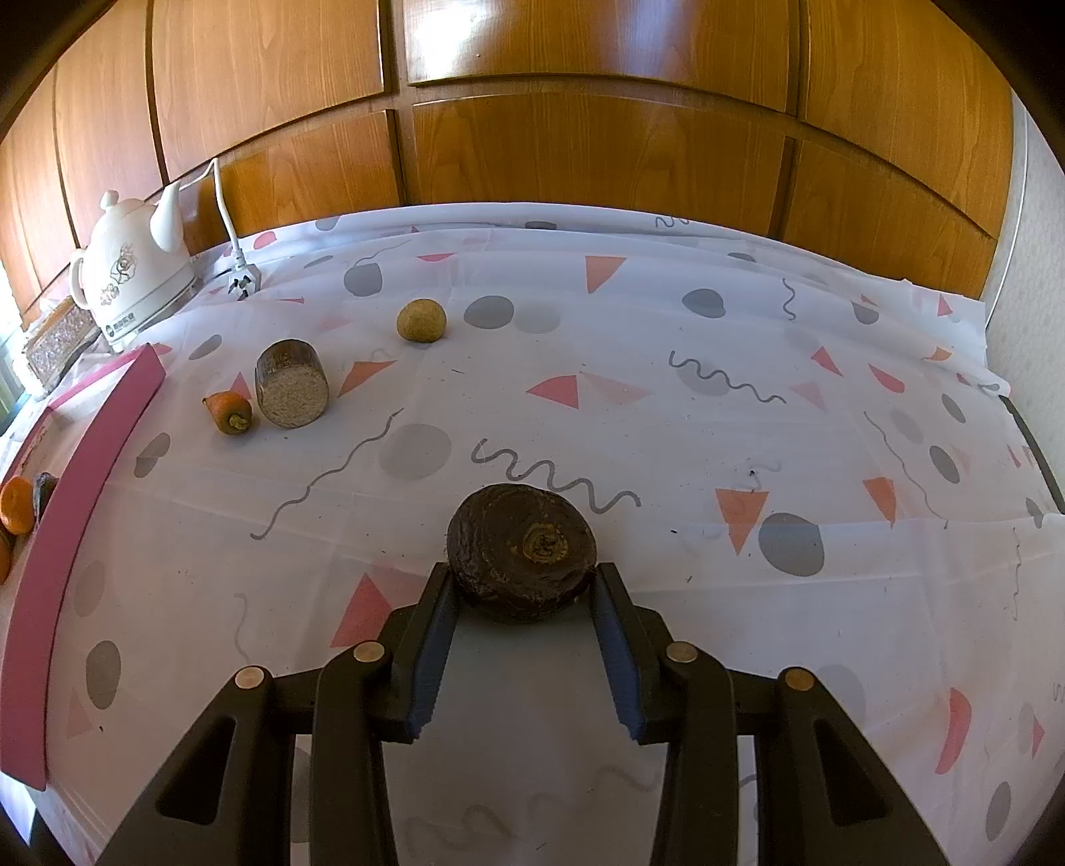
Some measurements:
[request] which is bigger, the tan ball or the dark brown round fruit at (519, 545), in real life?
[reply] the dark brown round fruit
[request] I need the dark brown round fruit at (519, 545) at the cut brown cylinder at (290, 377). Do I move it left or right in the picture?
[reply] left
[request] When the small carrot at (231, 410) is moved to the tan ball, does it go right or left in the photo?
[reply] right
[request] With the camera as the reference point, is the tan ball farther or closer than the dark brown round fruit at (519, 545)?
[reply] farther
[request] Determine whether the dark brown round fruit at (519, 545) is down or up from the tan ball in the image.
[reply] down
[request] Against the dark brown round fruit at (519, 545), is the small carrot down or up in the picture?
[reply] up
